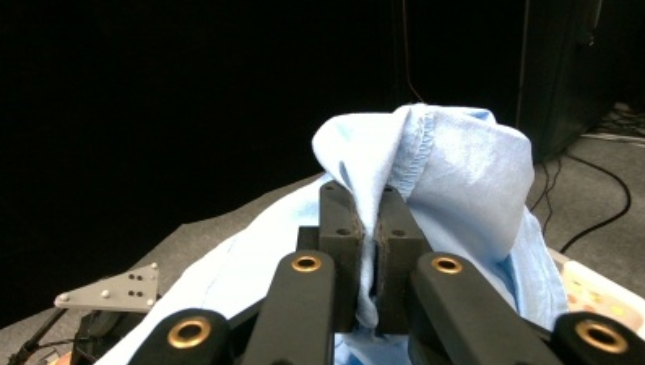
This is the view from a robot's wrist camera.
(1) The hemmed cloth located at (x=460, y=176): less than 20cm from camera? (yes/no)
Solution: yes
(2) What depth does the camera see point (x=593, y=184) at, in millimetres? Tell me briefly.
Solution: The camera sees point (x=593, y=184) at a depth of 1341mm.
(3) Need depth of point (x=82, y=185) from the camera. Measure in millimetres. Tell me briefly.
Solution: From the lens, point (x=82, y=185) is about 1075mm away.
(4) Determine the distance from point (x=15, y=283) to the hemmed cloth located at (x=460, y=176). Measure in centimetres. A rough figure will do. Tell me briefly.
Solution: The 3D distance between point (x=15, y=283) and the hemmed cloth located at (x=460, y=176) comes to 142cm.
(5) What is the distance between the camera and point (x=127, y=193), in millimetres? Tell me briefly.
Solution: Looking through the camera, point (x=127, y=193) is about 1158mm away.
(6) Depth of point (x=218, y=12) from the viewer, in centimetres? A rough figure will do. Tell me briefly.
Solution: From the viewpoint of this photo, point (x=218, y=12) is 102cm away.
